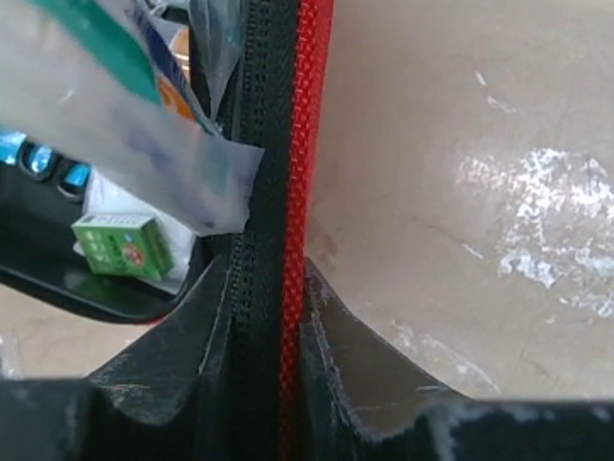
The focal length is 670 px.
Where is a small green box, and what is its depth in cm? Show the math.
Pixel: (125, 245)
Edges: (121, 215), (121, 274)
Size in the image = 274 - 215 = 59 px
Real size ≈ 3.5 cm
Depth = focal length * real size / size in the image = 670 * 3.5 / 59 = 39.7 cm
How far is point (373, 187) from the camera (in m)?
0.395
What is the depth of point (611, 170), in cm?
35.8
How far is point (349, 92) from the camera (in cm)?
40.5
